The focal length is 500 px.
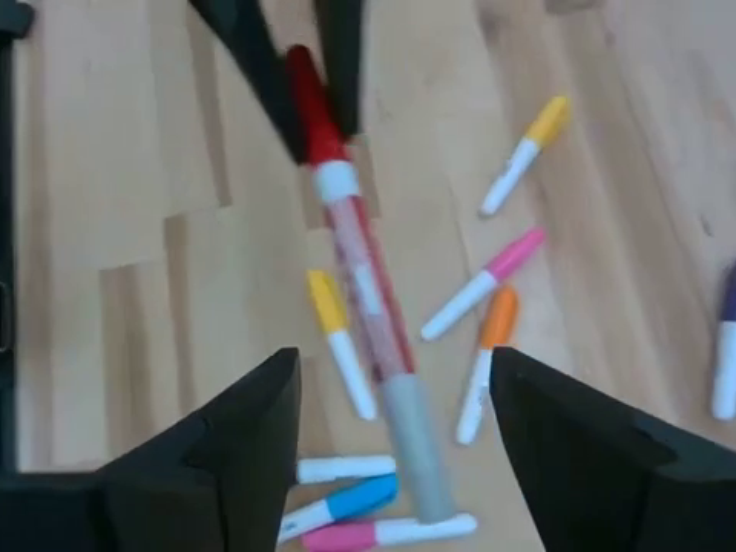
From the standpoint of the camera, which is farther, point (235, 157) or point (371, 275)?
point (235, 157)

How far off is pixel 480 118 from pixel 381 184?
76 mm

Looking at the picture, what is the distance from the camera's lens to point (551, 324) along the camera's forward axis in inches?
11.13

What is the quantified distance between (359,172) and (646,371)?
198mm

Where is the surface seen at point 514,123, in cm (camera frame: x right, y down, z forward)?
(9.1, -9.5, 31.3)

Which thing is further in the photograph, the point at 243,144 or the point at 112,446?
the point at 243,144

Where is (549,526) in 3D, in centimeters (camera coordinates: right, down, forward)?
(3.0, 4.1, 8.2)

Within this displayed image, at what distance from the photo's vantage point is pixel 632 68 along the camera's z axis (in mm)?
319

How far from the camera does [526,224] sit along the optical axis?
0.297 m

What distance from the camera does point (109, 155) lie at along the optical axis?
12.55 inches

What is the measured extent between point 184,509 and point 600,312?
278mm

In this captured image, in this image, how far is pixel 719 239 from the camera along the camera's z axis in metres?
0.291

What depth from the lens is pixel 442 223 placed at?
29.9cm

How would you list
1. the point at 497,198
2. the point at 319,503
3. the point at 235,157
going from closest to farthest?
the point at 319,503 → the point at 497,198 → the point at 235,157

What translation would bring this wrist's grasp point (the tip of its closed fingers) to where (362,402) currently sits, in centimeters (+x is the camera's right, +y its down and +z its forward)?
(-0.9, 4.9, 15.7)

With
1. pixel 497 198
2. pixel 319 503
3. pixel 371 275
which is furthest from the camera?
pixel 497 198

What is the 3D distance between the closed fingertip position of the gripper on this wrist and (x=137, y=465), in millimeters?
61

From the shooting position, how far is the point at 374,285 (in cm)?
11.7

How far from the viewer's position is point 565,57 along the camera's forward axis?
1.059 feet

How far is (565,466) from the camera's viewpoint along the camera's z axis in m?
0.077

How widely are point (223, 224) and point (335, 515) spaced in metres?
0.179

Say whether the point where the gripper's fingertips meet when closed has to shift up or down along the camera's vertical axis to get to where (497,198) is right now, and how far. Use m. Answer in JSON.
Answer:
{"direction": "up", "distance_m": 0.064}

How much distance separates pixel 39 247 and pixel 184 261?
9.7 centimetres

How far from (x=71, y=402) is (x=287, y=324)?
5.31 inches

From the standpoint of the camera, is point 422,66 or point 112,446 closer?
point 112,446

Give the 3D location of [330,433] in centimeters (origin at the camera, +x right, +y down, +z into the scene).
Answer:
(-2.1, 8.6, 27.3)

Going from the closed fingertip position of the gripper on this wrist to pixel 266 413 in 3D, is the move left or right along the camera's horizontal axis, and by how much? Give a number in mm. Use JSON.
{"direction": "left", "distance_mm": 21}
